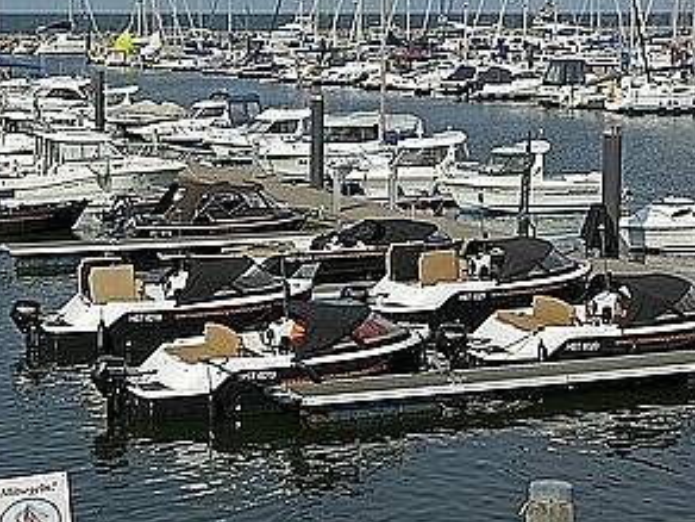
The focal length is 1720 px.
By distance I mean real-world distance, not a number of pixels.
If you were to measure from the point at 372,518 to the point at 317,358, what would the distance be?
4.92 m

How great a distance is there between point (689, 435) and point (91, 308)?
1083cm

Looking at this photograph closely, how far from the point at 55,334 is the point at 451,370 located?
736 centimetres

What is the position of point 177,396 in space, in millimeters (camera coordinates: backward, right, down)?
(-25295, -2503, 1995)

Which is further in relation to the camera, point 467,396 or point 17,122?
point 17,122

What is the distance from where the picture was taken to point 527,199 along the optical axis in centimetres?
4467

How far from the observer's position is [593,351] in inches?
1098

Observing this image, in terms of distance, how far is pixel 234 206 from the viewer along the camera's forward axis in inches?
1744

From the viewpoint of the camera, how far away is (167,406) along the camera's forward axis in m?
25.3

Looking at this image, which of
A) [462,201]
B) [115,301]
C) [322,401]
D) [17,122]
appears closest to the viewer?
[322,401]

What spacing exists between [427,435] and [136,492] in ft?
15.6

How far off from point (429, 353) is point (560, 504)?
13.4 metres

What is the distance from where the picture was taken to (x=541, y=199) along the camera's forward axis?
163ft

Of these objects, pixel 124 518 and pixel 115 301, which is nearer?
pixel 124 518

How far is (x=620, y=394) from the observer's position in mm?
27535

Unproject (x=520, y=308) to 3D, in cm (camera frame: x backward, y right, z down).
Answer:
(-3277, 326, 90)

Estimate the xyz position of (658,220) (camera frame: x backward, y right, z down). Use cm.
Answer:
(-4326, 773, -102)

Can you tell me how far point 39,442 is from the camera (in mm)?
25164

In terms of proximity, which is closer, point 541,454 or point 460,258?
point 541,454

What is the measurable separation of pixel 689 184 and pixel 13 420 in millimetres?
41290

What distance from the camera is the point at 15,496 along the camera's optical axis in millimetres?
13625

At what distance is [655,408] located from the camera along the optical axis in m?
27.0

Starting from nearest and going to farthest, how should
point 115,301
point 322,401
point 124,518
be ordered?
point 124,518
point 322,401
point 115,301
